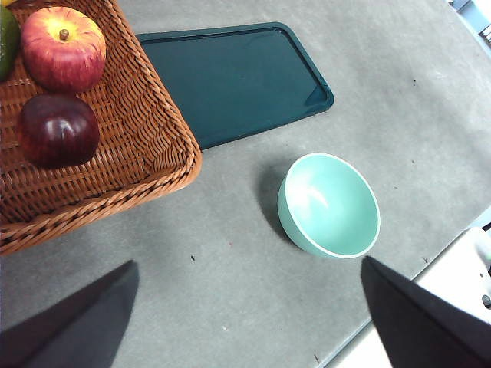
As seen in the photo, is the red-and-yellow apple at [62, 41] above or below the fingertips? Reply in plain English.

In the photo, the red-and-yellow apple at [62, 41] is above the fingertips.

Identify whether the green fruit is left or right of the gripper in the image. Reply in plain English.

In this image, the green fruit sits on the gripper's left.

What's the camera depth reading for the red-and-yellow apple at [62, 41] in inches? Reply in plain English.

The red-and-yellow apple at [62, 41] appears at a camera distance of 11.8in.

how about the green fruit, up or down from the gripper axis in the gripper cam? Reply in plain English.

As shown by the wrist cam, the gripper reaches the green fruit in aim by moving up.

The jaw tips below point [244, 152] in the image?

Yes.

